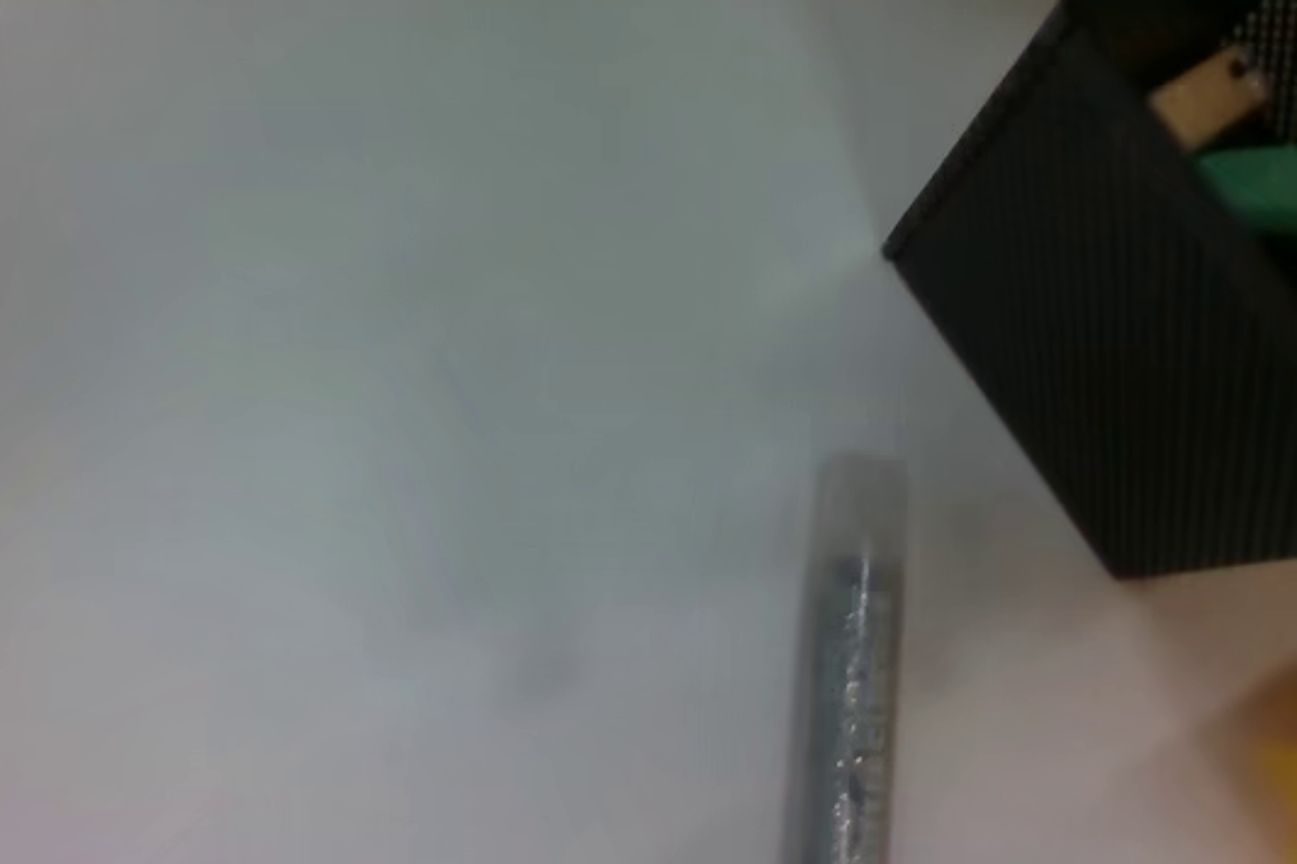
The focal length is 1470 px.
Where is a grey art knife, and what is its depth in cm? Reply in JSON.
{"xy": [848, 672], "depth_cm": 25.0}
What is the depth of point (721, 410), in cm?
26.4
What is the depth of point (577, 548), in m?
0.258
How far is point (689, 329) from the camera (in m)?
0.268
